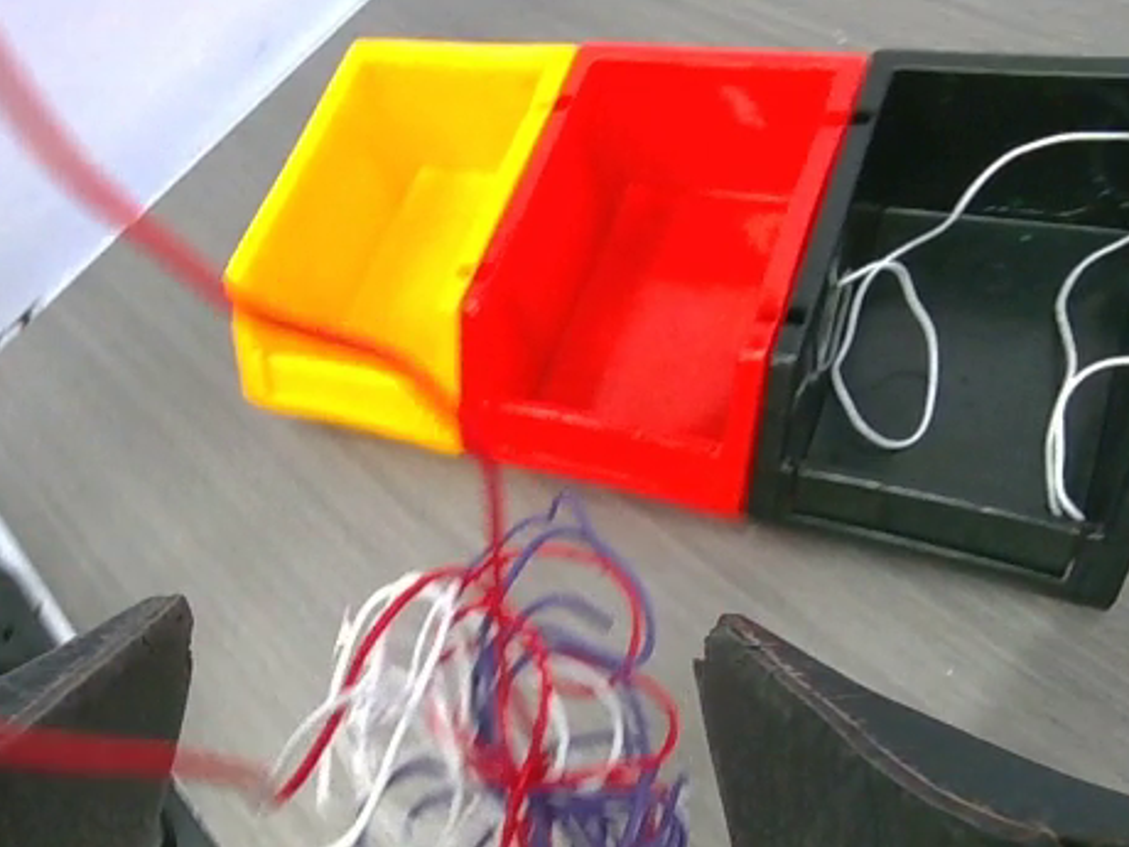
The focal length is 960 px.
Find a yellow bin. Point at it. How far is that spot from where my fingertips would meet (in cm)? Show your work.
Where the fingertips would meet: pixel (439, 633), depth ≈ 14.9 cm
Yellow bin: pixel (364, 246), depth ≈ 49.3 cm
Ahead = object depth − fingertip depth = 49.3 − 14.9 = 34.4 cm
Right of the fingertips ≈ -4.5 cm
Down from the fingertips ≈ -15.7 cm
Distance = √(ahead² + right² + down²) = √(34.4² + (-4.5)² + (-15.7)²) = 38.1 cm
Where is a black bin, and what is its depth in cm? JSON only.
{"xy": [997, 310], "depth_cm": 38.3}
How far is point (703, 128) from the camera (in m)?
0.42
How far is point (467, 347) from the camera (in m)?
0.39
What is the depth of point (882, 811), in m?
0.09
